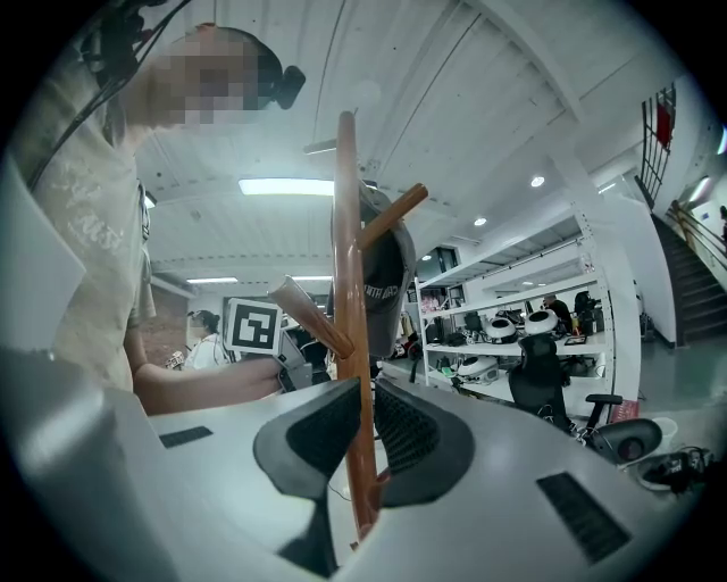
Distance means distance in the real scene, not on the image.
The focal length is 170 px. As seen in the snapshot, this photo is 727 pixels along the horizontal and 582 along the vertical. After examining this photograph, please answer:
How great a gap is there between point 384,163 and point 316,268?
284.1cm

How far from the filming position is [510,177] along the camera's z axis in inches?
59.98

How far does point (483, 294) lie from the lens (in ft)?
21.738

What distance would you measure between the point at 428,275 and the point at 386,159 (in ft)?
18.939

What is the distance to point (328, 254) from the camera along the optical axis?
3439 mm

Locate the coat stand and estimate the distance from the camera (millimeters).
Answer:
(347, 285), 166 millimeters

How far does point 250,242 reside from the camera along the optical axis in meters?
2.583

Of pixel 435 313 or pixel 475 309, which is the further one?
pixel 435 313

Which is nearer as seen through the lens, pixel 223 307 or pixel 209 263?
pixel 209 263

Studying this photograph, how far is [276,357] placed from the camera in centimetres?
19.4

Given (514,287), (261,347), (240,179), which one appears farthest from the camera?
(514,287)

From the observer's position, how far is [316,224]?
2413mm

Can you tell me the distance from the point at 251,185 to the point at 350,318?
1613 millimetres

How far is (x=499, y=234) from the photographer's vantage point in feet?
16.058

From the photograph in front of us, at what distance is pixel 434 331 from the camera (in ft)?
7.732

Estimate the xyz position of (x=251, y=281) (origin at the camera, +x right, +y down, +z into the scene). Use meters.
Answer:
(-3.344, -0.354, 4.411)

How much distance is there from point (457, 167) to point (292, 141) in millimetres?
1685

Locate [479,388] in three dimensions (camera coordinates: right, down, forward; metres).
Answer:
(1.122, 0.941, 1.392)
